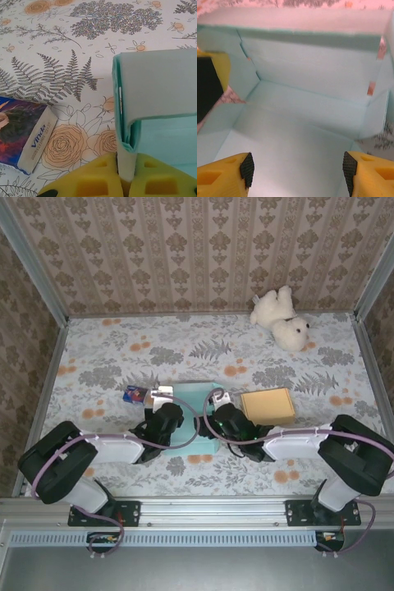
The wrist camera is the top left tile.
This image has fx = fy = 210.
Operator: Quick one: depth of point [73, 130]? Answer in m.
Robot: I'd say 0.191 metres.
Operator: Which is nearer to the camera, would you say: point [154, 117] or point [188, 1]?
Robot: That would be point [154, 117].
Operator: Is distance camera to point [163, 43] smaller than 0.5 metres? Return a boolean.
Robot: true
